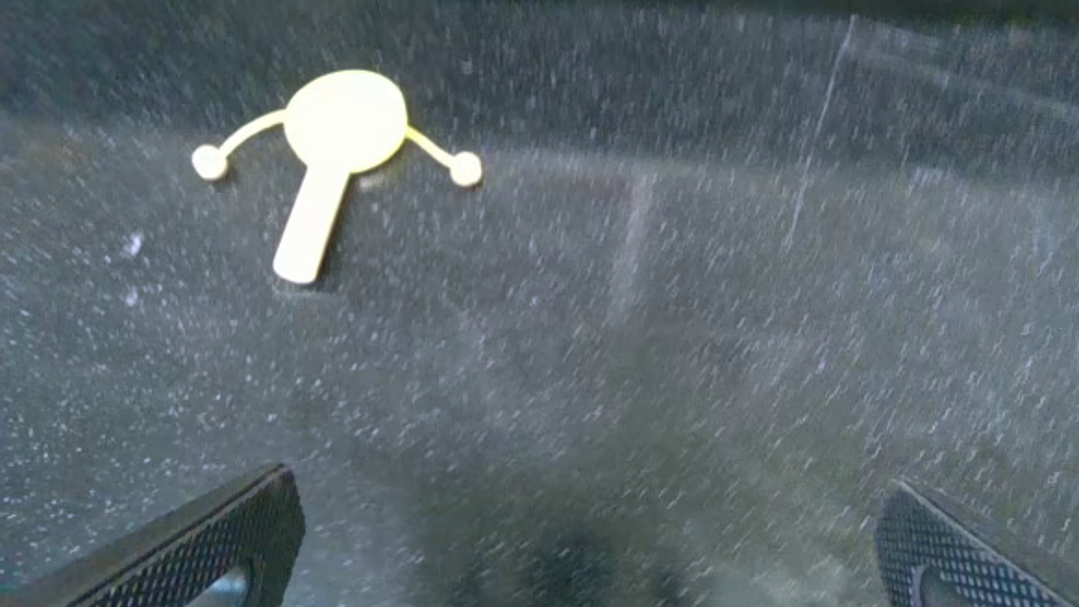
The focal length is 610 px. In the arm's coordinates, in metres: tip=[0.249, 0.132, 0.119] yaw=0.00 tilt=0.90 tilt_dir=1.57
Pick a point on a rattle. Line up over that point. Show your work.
Rattle: pixel (337, 141)
Going straight down, the gripper lands at: (587, 519)
Gap right in the picture ~ -0.101 m
Gap up in the picture ~ 0.134 m
Picture right, in the arm's axes = (cos(yaw), sin(yaw)) = (cos(0.00), sin(0.00)) = (1.000, 0.000)
Picture up, in the arm's axes = (-sin(yaw), cos(yaw)) = (0.000, 1.000)
Move = gap right * picture right + gap up * picture up = -0.101 * (1.000, 0.000) + 0.134 * (0.000, 1.000) = (-0.101, 0.134) m
Goal = tip + move = (0.249, 0.132) + (-0.101, 0.134) = (0.148, 0.266) m
Length of the move = sqrt((-0.101)**2 + 0.134**2) = 0.168 m
Lined up before moving (within 0.02 m)? 0.168 >= 0.02, so no
